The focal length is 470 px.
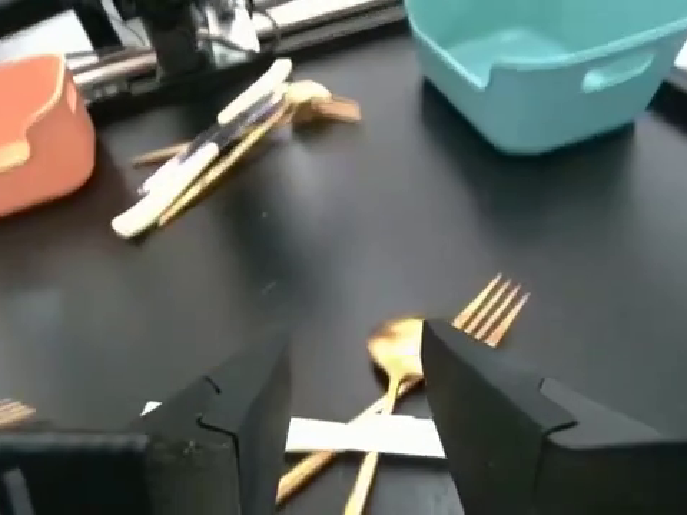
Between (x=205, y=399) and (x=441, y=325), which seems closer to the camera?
(x=205, y=399)

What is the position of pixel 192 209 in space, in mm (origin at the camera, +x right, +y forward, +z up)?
(-122, 367, 39)

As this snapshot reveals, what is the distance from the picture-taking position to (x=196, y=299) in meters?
0.304

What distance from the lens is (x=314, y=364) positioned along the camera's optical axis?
0.260 metres

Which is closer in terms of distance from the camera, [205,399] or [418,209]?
[205,399]

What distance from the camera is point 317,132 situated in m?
0.410

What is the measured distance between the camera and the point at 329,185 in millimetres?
360

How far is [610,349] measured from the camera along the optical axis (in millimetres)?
242

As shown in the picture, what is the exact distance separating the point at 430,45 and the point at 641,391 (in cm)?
28.8

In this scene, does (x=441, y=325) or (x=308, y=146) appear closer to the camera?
(x=441, y=325)

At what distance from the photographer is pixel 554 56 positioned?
0.419 m

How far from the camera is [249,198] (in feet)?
1.195

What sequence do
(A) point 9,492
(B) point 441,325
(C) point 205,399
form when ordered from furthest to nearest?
(B) point 441,325 > (C) point 205,399 > (A) point 9,492

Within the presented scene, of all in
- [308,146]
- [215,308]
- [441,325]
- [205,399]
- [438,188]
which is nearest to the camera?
[205,399]

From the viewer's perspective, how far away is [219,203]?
36.6 centimetres

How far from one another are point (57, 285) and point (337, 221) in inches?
8.43

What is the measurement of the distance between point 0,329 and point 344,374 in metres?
0.251

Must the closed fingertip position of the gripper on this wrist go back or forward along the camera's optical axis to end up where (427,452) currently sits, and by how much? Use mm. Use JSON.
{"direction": "forward", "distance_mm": 97}

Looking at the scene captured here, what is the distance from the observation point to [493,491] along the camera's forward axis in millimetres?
74

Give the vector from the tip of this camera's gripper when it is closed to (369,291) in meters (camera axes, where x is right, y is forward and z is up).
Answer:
(0.012, 0.179, -0.002)

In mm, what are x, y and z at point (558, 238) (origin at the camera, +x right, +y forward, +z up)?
(132, 294, 12)

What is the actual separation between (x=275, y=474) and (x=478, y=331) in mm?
195

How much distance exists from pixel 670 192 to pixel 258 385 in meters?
0.327

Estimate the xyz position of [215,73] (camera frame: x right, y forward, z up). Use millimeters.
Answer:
(-136, 485, 195)

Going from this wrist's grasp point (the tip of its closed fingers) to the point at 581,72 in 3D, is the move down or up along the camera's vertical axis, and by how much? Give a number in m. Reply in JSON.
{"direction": "up", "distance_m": 0.129}

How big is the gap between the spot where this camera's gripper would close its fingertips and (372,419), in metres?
0.125

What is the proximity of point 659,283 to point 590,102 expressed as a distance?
12.1 cm
